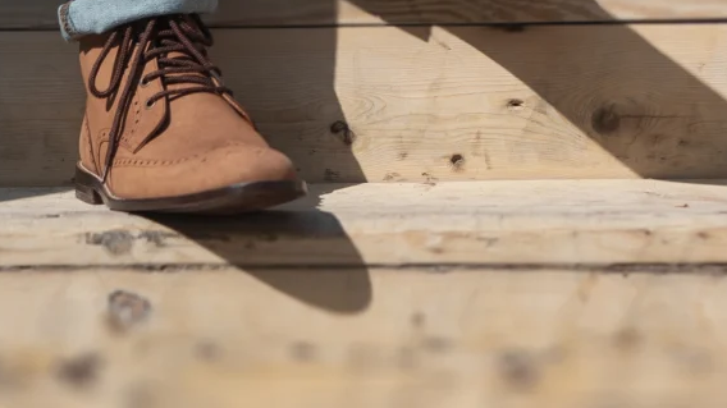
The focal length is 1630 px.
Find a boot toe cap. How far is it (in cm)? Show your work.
Pixel: (202, 173)
Opposite edges: (110, 183), (291, 161)
Span in pixels = sqrt((291 - 110)^2 + (183 - 161)^2) = 182 px
Physical span ≈ 12.8 cm
Distance from the camera = focal length * physical span / span in pixels = 1630 * 12.8 / 182 = 114.6 cm
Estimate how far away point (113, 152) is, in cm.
121.9
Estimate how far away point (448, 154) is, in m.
1.34
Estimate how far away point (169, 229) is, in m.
1.18
